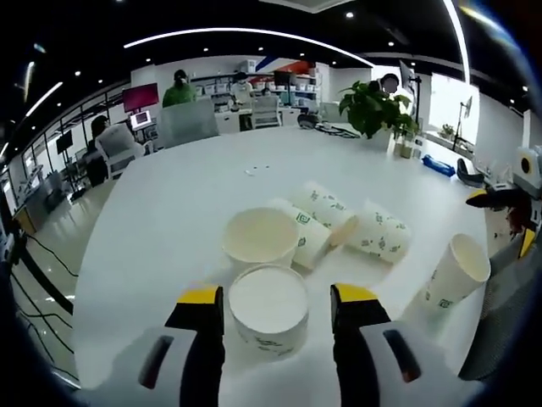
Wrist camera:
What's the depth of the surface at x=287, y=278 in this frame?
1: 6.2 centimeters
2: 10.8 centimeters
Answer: 2
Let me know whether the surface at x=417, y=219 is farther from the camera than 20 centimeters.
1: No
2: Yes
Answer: 2
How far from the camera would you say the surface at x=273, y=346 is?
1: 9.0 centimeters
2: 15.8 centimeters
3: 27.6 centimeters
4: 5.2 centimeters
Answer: 1
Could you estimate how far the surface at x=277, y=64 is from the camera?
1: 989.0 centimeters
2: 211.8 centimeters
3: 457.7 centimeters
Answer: 3
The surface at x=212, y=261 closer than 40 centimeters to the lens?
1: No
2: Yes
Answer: 2
